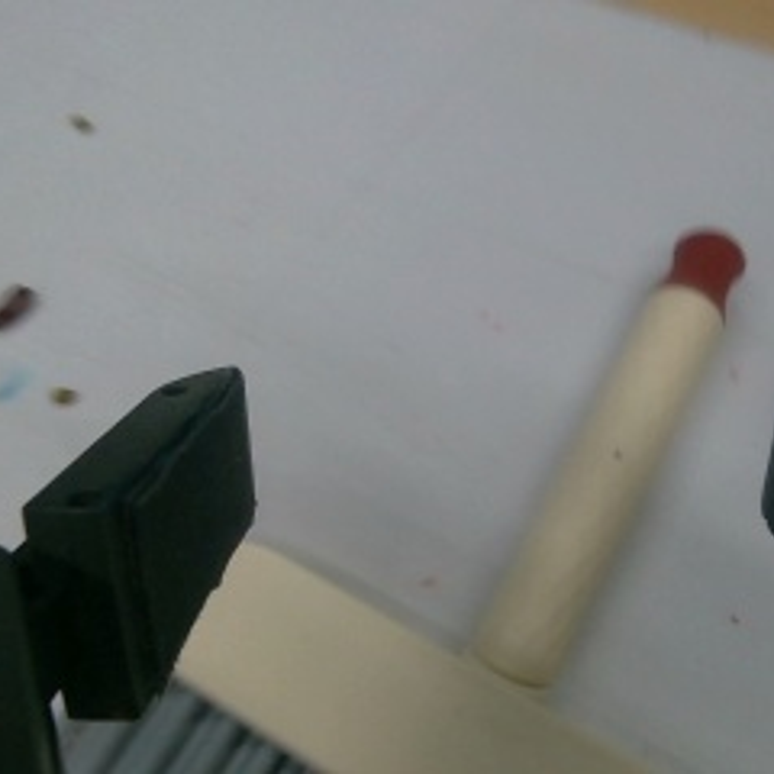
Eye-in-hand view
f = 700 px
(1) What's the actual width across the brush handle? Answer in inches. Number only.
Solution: 1.0
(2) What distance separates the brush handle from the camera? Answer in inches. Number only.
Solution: 7.6
